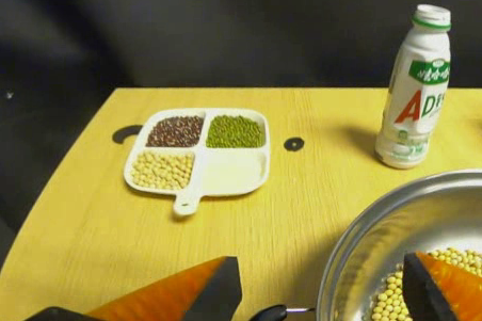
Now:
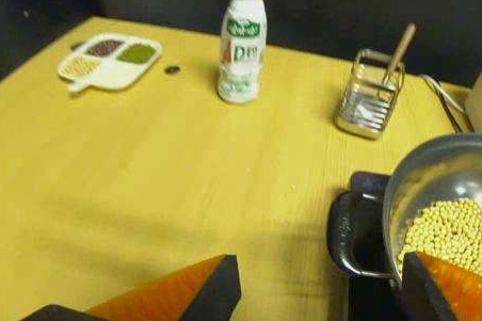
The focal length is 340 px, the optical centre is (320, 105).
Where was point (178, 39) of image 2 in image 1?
[266, 100]
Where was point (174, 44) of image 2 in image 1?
[268, 107]
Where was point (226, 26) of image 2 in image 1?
[410, 72]
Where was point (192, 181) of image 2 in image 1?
hidden
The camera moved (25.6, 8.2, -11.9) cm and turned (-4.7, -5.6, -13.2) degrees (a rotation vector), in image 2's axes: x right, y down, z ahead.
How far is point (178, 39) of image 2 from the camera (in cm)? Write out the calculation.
In image 1: (266, 100)
Lens distortion: too large to triangulate
Depth by eye ≈ 63.6 cm
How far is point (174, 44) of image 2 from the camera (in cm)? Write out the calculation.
In image 1: (268, 107)
Lens distortion: too large to triangulate
Depth by eye ≈ 61.9 cm
